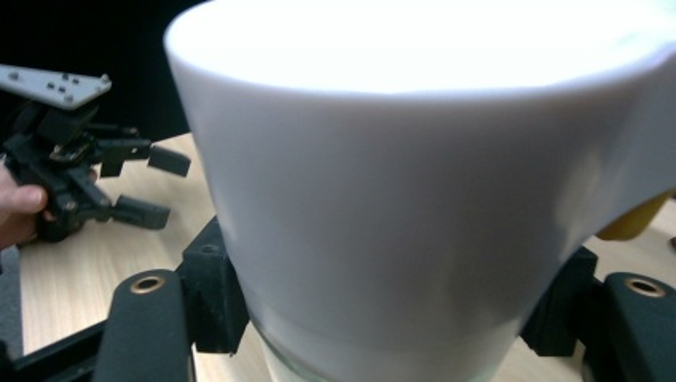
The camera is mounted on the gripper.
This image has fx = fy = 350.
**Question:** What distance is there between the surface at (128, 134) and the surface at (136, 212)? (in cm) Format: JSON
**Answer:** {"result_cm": 10.2}

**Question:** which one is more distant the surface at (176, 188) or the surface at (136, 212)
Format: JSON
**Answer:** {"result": "surface at (176, 188)"}

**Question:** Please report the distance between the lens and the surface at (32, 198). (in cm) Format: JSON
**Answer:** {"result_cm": 27.9}

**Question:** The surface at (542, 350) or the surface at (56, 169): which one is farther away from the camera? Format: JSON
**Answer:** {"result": "surface at (56, 169)"}

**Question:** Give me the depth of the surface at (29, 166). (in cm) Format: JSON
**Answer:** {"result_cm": 27.9}

